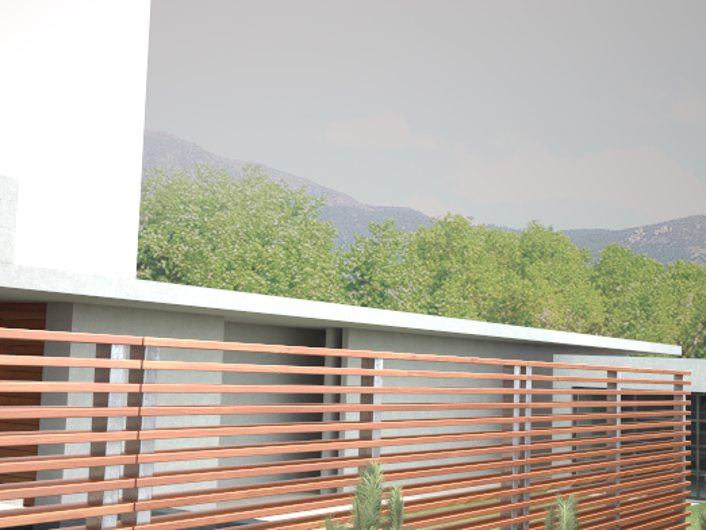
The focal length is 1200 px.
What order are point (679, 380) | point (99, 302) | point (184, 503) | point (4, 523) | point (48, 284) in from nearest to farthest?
point (4, 523) < point (184, 503) < point (679, 380) < point (48, 284) < point (99, 302)

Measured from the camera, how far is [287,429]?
5.17 metres

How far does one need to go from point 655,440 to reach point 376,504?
70.4 ft

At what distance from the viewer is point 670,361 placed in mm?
24509

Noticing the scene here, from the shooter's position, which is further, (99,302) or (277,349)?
(99,302)

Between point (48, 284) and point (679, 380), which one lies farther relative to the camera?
point (48, 284)

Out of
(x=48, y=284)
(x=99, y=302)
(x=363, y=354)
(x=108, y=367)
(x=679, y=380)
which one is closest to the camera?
(x=108, y=367)

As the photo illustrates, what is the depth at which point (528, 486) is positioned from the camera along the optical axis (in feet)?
24.7

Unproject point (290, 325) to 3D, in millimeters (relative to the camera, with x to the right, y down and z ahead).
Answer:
(-1129, 1072, 21287)

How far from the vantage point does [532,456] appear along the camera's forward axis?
25.4ft

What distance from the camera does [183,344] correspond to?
456 centimetres

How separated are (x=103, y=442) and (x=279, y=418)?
709 inches

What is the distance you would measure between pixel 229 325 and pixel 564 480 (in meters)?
13.2

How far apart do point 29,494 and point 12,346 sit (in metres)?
12.9

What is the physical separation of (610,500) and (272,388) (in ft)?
14.5

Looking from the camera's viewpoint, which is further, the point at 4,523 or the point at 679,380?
the point at 679,380

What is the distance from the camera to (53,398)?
50.6 feet

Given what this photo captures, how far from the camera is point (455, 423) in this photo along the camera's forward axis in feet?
21.6

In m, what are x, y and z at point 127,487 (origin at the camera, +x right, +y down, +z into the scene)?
(-0.81, 0.80, 4.28)

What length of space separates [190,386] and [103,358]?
47 centimetres

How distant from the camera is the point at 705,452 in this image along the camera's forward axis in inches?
951

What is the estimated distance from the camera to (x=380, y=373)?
5.89 m

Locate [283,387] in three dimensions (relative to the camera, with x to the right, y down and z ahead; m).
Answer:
(-0.30, 0.53, 5.15)
